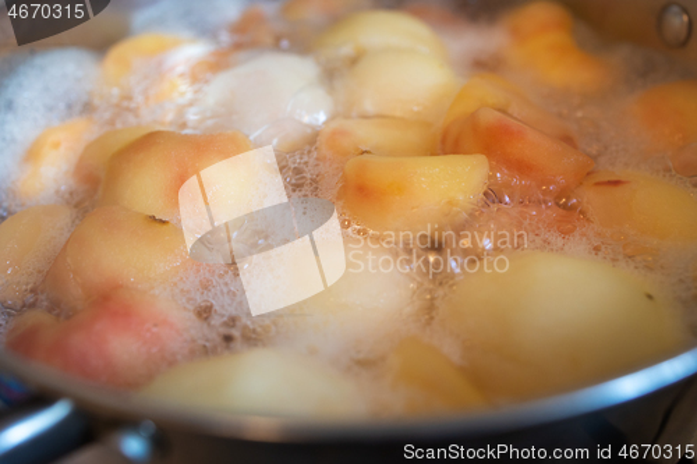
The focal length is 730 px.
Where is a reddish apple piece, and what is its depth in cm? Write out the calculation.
Position in the image: (109, 339)
Opposite edges: (6, 344), (194, 336)
Size in pixels = sqrt((194 - 6)^2 + (344 - 336)^2) = 188 px
True size: about 4.8 cm
Depth = focal length * true size / size in pixels = 730 * 4.8 / 188 = 18.6 cm
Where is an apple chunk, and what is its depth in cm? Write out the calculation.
Position in the image: (556, 325)
Opposite edges: (439, 322), (679, 322)
Size in pixels = 679 - 439 = 240 px
True size: about 6.0 cm
Depth = focal length * true size / size in pixels = 730 * 6.0 / 240 = 18.2 cm
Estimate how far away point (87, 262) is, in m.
0.202
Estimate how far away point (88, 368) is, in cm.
17.9
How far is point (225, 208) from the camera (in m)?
0.223
